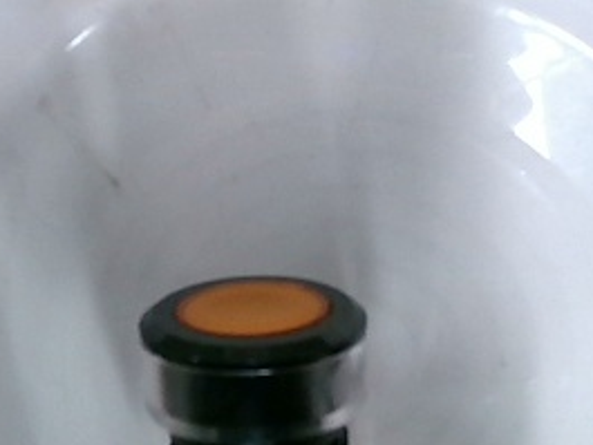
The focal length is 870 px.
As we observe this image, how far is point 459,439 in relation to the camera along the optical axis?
168 millimetres

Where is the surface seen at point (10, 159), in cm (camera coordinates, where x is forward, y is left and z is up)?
(15.7, 5.1, 1.1)

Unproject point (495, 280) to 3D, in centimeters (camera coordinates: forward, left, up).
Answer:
(15.9, -3.7, -1.1)

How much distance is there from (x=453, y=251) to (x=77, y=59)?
0.075m

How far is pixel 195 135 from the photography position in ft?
0.511

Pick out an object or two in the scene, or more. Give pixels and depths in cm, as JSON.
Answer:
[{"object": "switch", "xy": [251, 381], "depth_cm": 11.8}]

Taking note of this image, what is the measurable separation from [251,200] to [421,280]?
0.114 ft

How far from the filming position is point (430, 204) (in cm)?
15.7

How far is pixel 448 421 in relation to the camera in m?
0.167

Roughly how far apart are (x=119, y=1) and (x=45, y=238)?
0.046 m

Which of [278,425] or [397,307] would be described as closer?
[278,425]

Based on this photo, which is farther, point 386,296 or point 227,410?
point 386,296

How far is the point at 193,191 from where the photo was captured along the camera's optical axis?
158mm

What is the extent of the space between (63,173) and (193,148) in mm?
24

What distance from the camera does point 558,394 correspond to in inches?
6.45

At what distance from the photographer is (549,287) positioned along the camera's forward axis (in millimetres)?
159

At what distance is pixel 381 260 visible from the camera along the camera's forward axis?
16.0 centimetres
